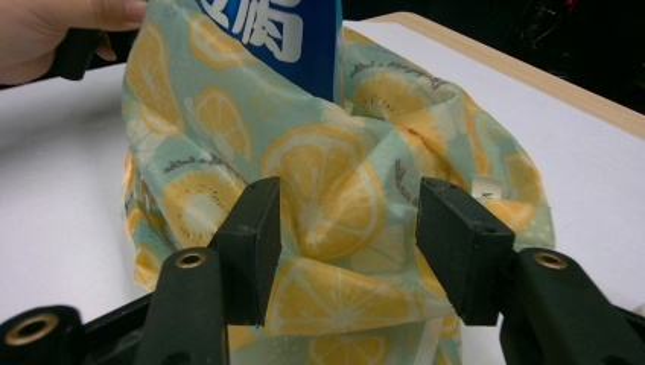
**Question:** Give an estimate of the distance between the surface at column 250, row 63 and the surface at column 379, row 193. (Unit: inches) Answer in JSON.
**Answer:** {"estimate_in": 2.2}

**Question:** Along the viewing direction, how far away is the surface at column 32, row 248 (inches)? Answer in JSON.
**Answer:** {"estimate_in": 8.0}

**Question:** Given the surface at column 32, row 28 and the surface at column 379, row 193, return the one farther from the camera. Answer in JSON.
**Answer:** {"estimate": "surface at column 32, row 28"}

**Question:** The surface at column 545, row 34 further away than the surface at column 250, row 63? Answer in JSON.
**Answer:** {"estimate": true}

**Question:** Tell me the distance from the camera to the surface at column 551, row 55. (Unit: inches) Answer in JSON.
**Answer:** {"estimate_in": 65.4}

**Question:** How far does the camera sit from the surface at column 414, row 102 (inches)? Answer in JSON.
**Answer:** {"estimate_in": 4.6}

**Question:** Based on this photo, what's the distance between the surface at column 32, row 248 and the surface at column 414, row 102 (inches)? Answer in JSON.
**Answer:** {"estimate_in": 9.4}

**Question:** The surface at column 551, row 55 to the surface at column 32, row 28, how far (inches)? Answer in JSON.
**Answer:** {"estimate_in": 80.9}

